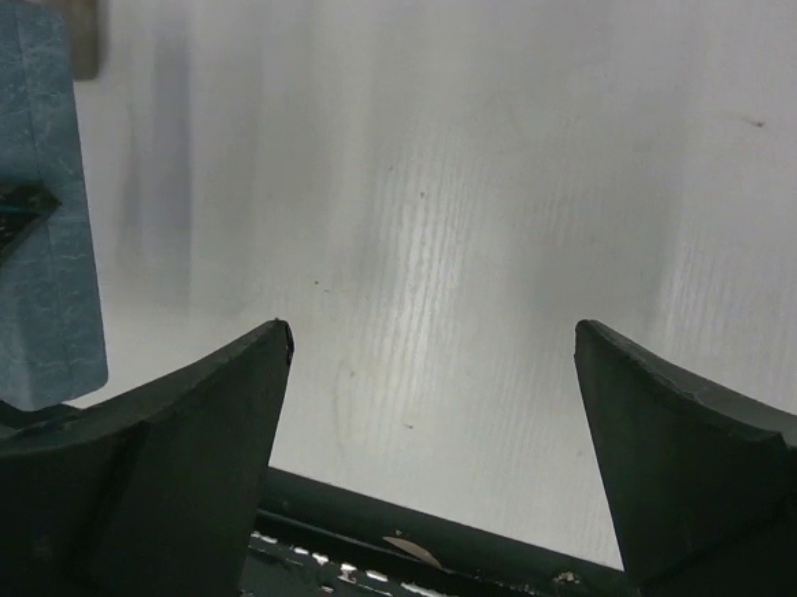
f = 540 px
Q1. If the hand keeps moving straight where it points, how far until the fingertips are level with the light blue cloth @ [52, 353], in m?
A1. 0.030 meters

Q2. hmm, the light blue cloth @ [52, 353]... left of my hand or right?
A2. Left

